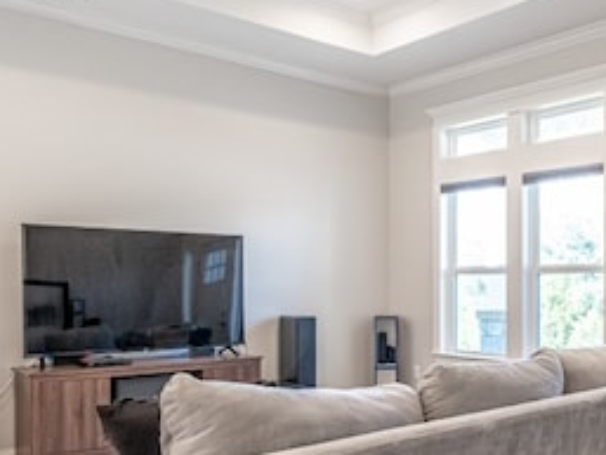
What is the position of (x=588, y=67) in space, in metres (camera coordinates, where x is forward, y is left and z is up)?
(4.80, -1.98, 1.13)

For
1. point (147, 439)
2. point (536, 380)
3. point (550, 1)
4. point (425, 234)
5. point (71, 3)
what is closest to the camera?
point (147, 439)

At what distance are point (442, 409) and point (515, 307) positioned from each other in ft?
11.4

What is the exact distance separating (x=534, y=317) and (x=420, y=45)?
7.28ft

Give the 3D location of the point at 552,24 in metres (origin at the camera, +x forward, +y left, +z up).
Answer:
(4.82, -1.72, 1.41)

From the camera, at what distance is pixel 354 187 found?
650 cm

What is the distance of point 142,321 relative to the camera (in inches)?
203

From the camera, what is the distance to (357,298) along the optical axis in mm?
6439

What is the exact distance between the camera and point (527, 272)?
208 inches

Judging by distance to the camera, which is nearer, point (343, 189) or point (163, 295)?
point (163, 295)

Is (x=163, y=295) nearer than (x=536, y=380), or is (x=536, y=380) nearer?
(x=536, y=380)

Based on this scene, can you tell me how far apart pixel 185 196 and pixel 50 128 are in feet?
3.10

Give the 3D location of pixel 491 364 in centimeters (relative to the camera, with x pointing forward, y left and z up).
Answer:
(228, -62, -45)

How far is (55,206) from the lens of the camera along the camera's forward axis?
5.26 meters

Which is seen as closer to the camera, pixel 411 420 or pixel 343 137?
pixel 411 420

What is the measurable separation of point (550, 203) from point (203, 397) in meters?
4.08

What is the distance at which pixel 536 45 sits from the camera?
17.0ft

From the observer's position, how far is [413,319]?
6283mm

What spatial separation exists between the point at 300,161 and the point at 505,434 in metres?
4.39

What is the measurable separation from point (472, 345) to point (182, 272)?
7.70 feet

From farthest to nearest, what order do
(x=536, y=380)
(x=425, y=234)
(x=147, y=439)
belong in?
(x=425, y=234) → (x=536, y=380) → (x=147, y=439)

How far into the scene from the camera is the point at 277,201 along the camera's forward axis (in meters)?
6.09

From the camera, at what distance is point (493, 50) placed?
5.43 metres
